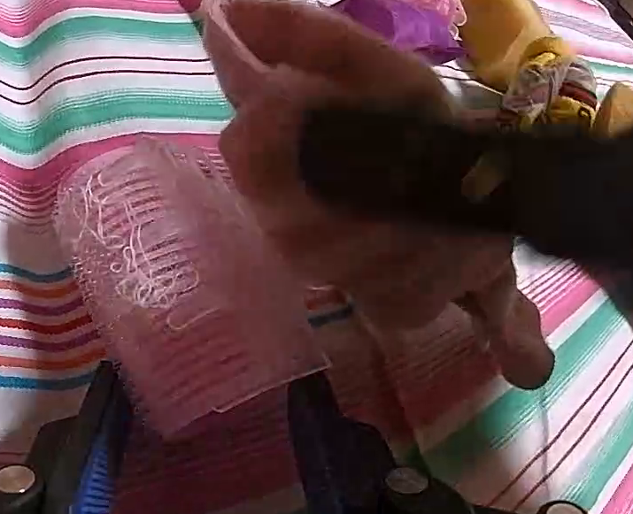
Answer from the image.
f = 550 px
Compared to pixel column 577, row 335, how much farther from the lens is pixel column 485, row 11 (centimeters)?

9.4 cm

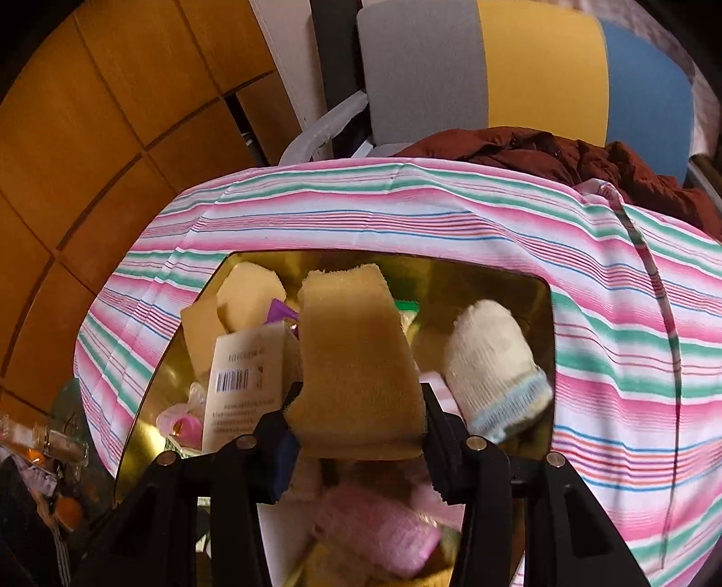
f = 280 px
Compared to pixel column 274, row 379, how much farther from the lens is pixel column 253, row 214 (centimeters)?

22.8 cm

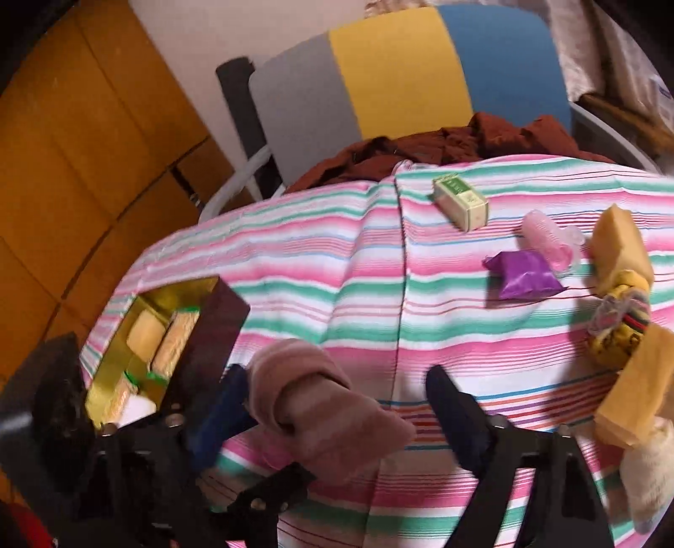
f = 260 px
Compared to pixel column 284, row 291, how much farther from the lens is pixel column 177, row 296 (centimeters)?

5.7 cm

